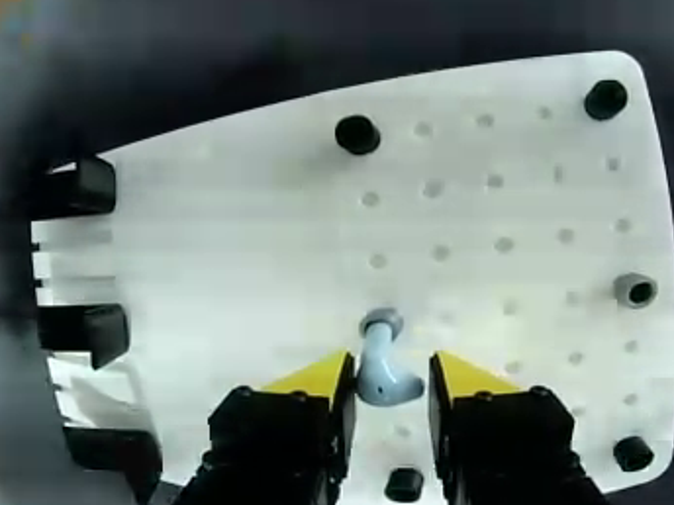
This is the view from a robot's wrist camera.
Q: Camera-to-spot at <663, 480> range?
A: 10.7cm.
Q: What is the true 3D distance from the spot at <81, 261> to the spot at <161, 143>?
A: 7.5cm.
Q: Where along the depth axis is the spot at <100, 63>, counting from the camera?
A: 18.4cm.
